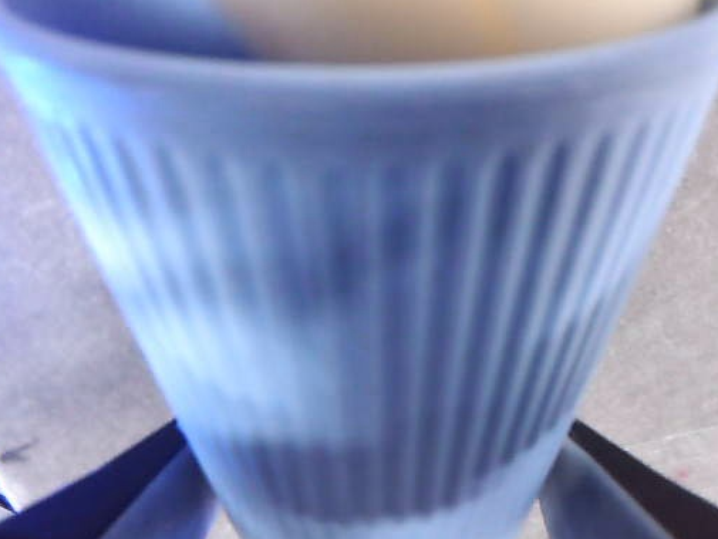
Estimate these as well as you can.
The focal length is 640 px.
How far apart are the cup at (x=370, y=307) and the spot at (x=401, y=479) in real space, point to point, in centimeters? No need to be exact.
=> It comes to 3 centimeters.
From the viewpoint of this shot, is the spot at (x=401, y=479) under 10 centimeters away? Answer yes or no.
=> Yes
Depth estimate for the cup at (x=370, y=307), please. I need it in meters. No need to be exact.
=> Its depth is about 0.06 meters.
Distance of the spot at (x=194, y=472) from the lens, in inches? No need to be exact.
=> About 4 inches from the camera.
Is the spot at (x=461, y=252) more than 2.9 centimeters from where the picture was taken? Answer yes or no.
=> Yes
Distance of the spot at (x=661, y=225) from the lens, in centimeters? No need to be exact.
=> Estimated at 26 centimeters.
